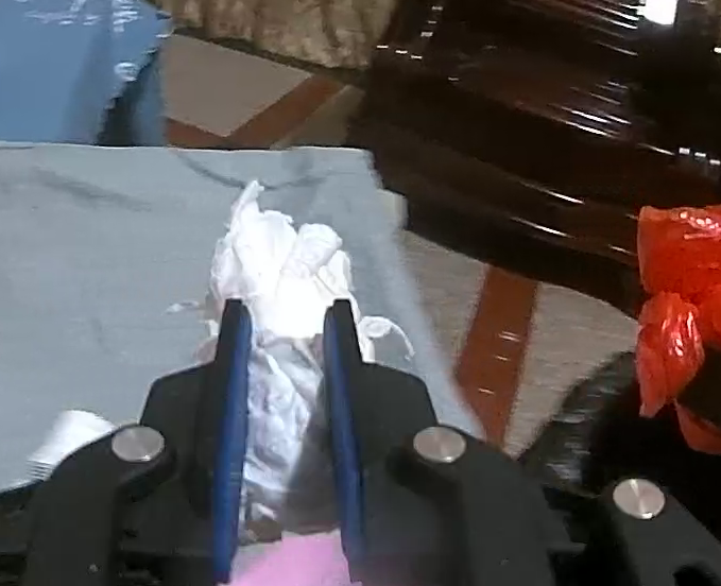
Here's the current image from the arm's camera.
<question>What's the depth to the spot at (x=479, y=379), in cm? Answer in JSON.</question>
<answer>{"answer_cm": 113.3}</answer>
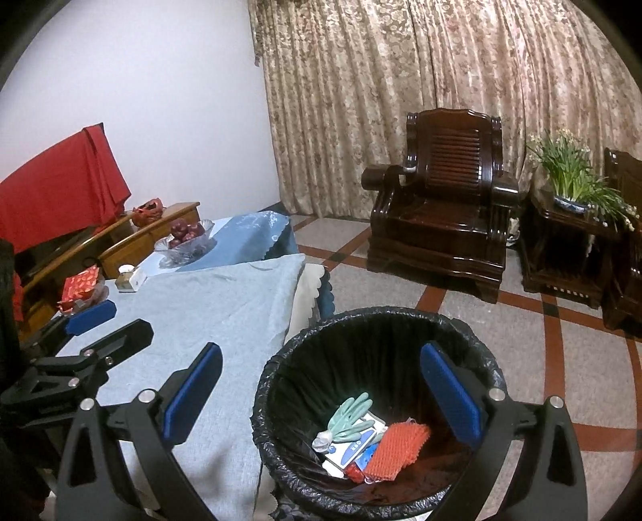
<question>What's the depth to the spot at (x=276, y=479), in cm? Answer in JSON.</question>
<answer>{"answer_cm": 20.2}</answer>
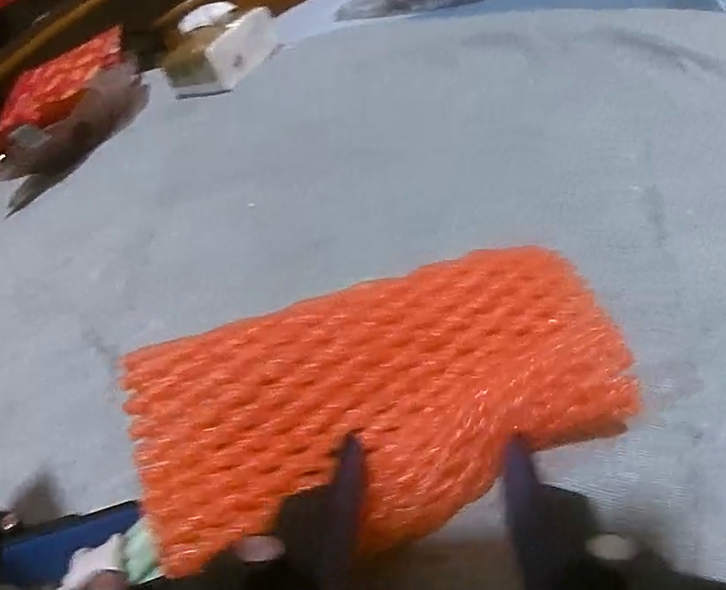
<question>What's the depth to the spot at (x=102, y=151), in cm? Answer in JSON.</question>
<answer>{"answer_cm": 55.1}</answer>
